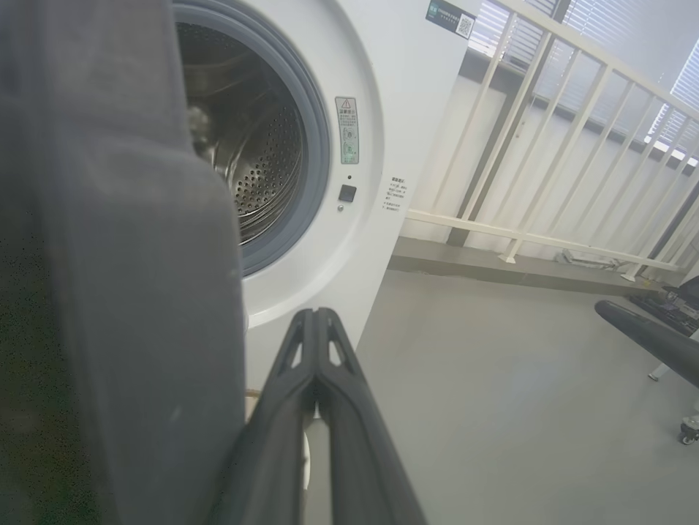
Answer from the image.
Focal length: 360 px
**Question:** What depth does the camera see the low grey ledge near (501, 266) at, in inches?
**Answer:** 59.1

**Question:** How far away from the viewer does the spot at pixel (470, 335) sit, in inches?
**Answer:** 45.9

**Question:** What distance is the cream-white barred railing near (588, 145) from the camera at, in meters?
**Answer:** 1.349

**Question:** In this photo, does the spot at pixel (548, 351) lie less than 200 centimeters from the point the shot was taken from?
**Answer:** yes

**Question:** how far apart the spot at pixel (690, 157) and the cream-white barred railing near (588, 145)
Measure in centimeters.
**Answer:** 52.9

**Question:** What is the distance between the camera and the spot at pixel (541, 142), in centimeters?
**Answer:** 130.9

